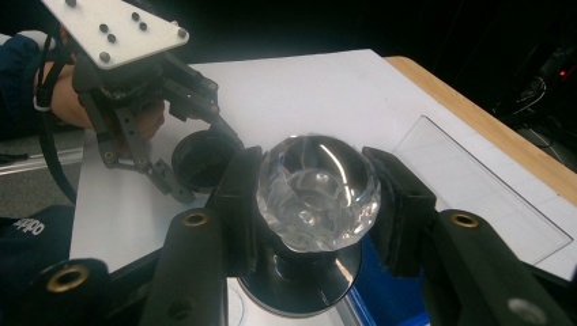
Please estimate how far pixel (272,31) lies from pixel (219,29). Measure in m. Answer in a sentence.
Answer: Between pixel (272,31) and pixel (219,29), the distance is 0.23 m.
What's the straight distance from pixel (568,94) over to pixel (408,22)? Measure in m. Answer in a sentence.
Answer: Between pixel (568,94) and pixel (408,22), the distance is 0.99 m.
What's the depth to pixel (568,94)? Measure in m. Answer in a sentence.
Answer: Pixel (568,94) has a depth from the camera of 1.57 m.
camera to pixel (272,31) longer than camera to pixel (135,231)? Yes or no?
Answer: Yes.
